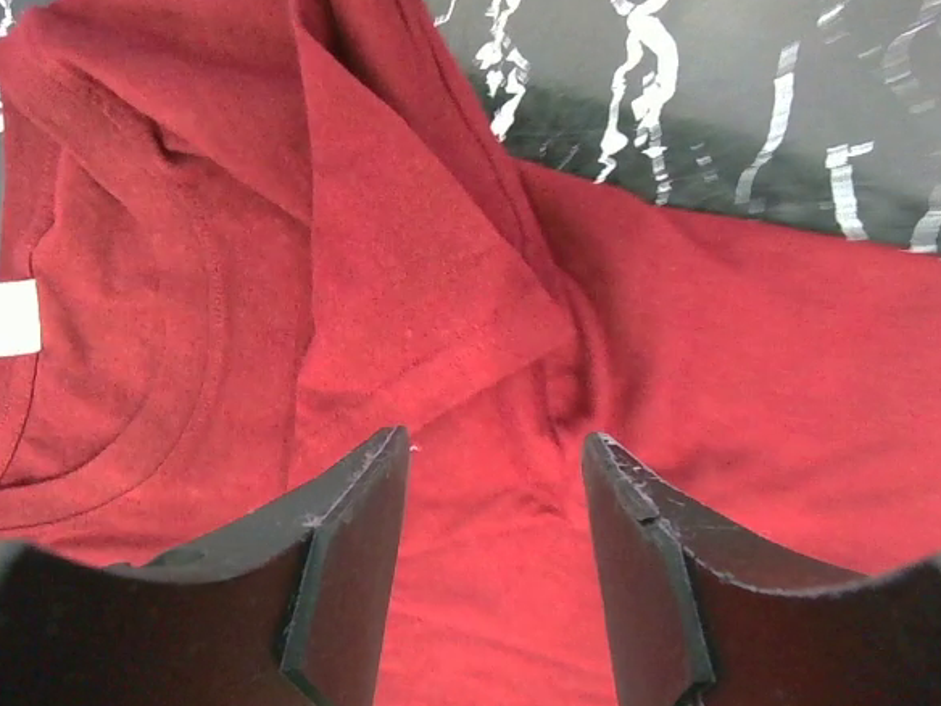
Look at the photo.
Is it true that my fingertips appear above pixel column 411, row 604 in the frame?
Yes.
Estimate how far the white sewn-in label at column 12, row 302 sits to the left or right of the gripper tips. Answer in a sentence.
Relative to the jaws, the side-to-side position of the white sewn-in label at column 12, row 302 is 18.2 cm left.
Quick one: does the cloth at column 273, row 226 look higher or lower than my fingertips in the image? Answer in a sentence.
The cloth at column 273, row 226 is higher in the image.
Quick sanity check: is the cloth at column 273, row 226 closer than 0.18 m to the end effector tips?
yes
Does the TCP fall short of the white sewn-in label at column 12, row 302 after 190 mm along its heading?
no
